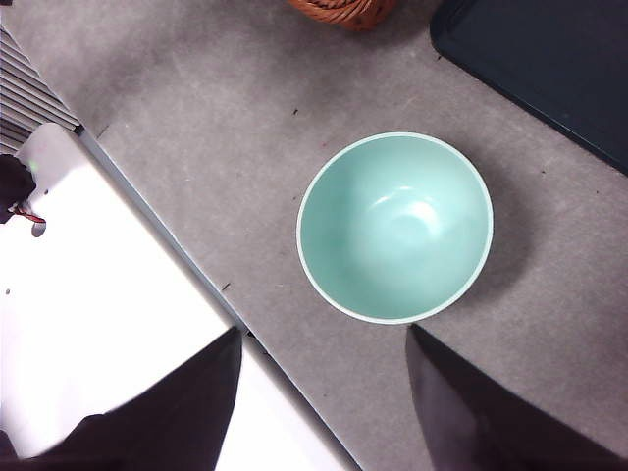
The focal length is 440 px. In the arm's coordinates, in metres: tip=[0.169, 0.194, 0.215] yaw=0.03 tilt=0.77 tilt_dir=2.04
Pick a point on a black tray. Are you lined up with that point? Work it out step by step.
Black tray: at (554, 54)
Spot straight below the gripper: (430, 361)
Gap right in the picture ≈ 0.100 m
Gap up in the picture ≈ 0.207 m
Picture right, in the arm's axes = (cos(yaw), sin(yaw)) = (cos(0.03), sin(0.03)) = (1.000, 0.030)
Picture up, in the arm's axes = (-sin(yaw), cos(yaw)) = (-0.030, 1.000)
Move = gap right * picture right + gap up * picture up = 0.100 * (1.000, 0.030) + 0.207 * (-0.030, 1.000) = (0.094, 0.210) m
Goal = tip + move = (0.169, 0.194) + (0.094, 0.210) = (0.263, 0.404) m
Length of the move = sqrt(0.094^2 + 0.210^2) = 0.230 m
Lined up (within 0.02 m)? 0.230 >= 0.02, so no
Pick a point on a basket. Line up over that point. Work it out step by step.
Basket: at (358, 15)
Spot straight below the gripper: (430, 361)
Gap right in the picture ≈ -0.025 m
Gap up in the picture ≈ 0.235 m
Picture right, in the arm's axes = (cos(yaw), sin(yaw)) = (cos(0.03), sin(0.03)) = (1.000, 0.030)
Picture up, in the arm's axes = (-sin(yaw), cos(yaw)) = (-0.030, 1.000)
Move = gap right * picture right + gap up * picture up = -0.025 * (1.000, 0.030) + 0.235 * (-0.030, 1.000) = (-0.032, 0.234) m
Goal = tip + move = (0.169, 0.194) + (-0.032, 0.234) = (0.137, 0.428) m
Length of the move = sqrt((-0.032)^2 + 0.234^2) = 0.236 m
Lined up before the move (within 0.02 m)? 0.236 >= 0.02, so no
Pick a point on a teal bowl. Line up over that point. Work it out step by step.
Teal bowl: at (395, 221)
Spot straight below the gripper: (430, 361)
Gap right in the picture ≈ -0.017 m
Gap up in the picture ≈ 0.099 m
Picture right, in the arm's axes = (cos(yaw), sin(yaw)) = (cos(0.03), sin(0.03)) = (1.000, 0.030)
Picture up, in the arm's axes = (-sin(yaw), cos(yaw)) = (-0.030, 1.000)
Move = gap right * picture right + gap up * picture up = -0.017 * (1.000, 0.030) + 0.099 * (-0.030, 1.000) = (-0.020, 0.098) m
Goal = tip + move = (0.169, 0.194) + (-0.020, 0.098) = (0.149, 0.292) m
Length of the move = sqrt((-0.020)^2 + 0.098^2) = 0.100 m
Lined up before the move (within 0.02 m)? 0.100 >= 0.02, so no
